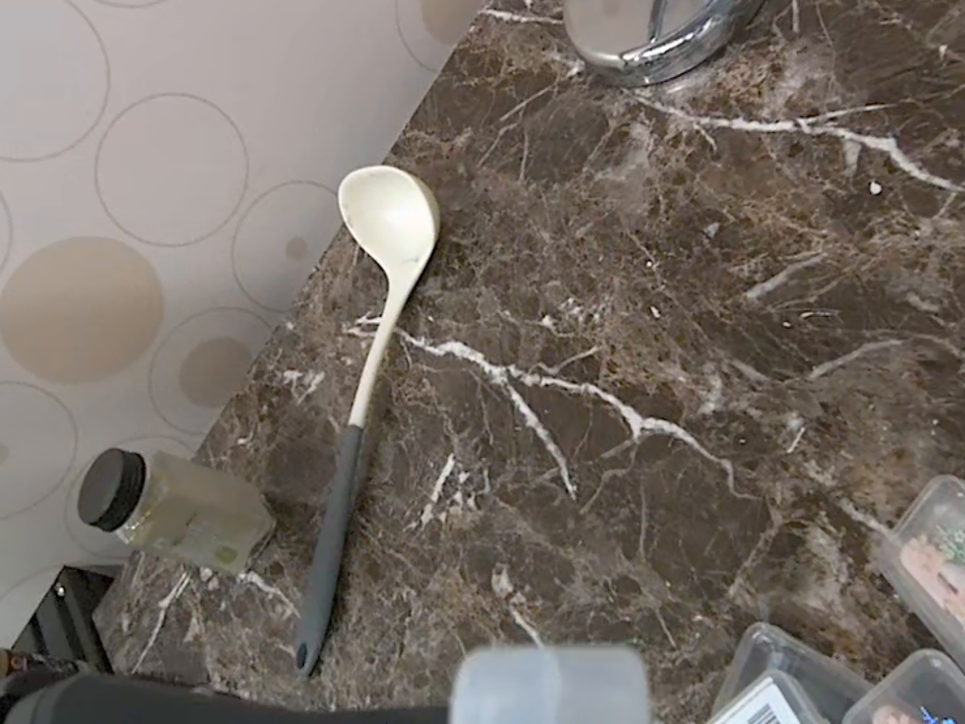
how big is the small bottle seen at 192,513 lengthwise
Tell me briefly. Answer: It comes to about 11 cm.
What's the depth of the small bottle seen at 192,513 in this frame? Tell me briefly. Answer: Close to 51 cm.
